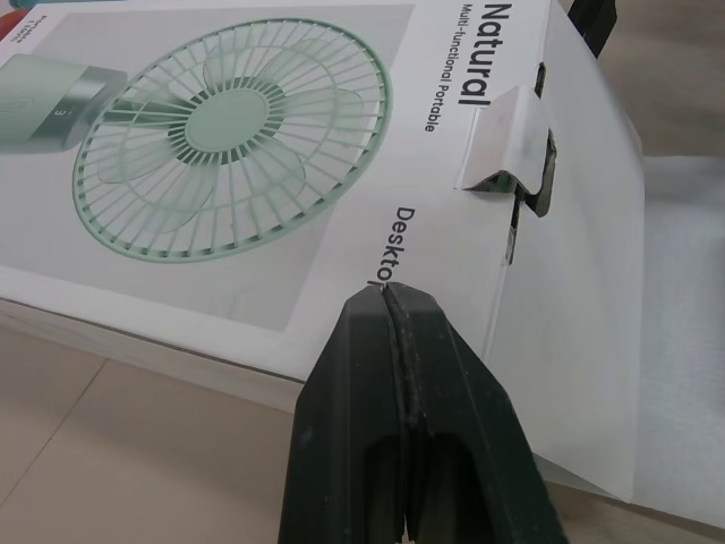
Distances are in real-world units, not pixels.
| point <300, 303> / point <28, 171> distance | 120 millimeters |
| depth reading for point <28, 171> | 153 millimeters |
| farthest of point <489, 416> and point <300, 303> | point <300, 303> |
| point <54, 415> camera depth | 234 millimeters |
| real distance point <161, 296> to point <480, 333> | 80 millimeters |
| direct distance point <489, 416>–point <573, 304> | 77 millimeters |
| point <161, 296>-point <480, 333> closer to camera | point <480, 333> |
